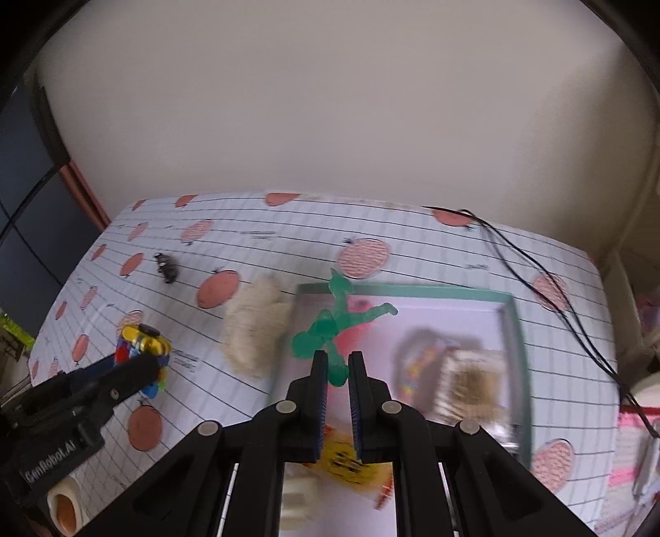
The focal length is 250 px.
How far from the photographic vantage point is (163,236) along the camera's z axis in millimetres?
450

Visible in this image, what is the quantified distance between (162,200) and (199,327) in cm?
51.2

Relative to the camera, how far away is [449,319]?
243 millimetres

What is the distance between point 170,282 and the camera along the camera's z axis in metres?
0.351

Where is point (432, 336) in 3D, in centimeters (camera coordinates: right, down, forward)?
(10.1, 4.9, 23.5)

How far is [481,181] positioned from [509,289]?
0.173 metres

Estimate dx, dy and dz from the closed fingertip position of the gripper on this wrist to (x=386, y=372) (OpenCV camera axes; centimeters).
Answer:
(5.1, 4.2, 9.3)

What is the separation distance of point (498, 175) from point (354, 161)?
0.748 feet

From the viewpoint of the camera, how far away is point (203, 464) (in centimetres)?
4.9

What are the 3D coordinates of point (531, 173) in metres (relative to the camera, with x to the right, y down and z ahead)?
(0.298, -0.170, 0.258)

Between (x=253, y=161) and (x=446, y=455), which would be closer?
(x=446, y=455)

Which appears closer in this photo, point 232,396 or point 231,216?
point 232,396

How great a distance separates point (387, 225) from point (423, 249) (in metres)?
0.066

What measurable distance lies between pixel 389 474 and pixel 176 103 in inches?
26.75

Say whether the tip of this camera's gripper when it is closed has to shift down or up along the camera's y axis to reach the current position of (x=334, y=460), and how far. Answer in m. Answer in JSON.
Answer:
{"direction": "down", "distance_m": 0.100}

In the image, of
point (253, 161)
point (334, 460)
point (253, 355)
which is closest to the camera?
point (334, 460)

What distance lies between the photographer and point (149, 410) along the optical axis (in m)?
0.229

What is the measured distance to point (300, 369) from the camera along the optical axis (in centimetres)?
23.1

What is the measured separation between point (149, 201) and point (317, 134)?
601mm

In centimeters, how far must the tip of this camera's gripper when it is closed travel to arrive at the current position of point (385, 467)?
11.4

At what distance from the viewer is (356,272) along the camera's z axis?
30.6 centimetres

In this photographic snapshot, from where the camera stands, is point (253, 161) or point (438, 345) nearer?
point (438, 345)

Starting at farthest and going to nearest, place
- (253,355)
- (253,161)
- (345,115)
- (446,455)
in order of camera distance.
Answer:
1. (253,161)
2. (345,115)
3. (253,355)
4. (446,455)

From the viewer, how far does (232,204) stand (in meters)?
0.458

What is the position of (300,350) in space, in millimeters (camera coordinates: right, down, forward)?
(-18, 36, 143)

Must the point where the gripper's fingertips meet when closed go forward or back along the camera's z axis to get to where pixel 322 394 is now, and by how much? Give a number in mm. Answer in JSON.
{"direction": "back", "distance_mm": 41}

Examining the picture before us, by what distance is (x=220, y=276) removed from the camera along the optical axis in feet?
1.119
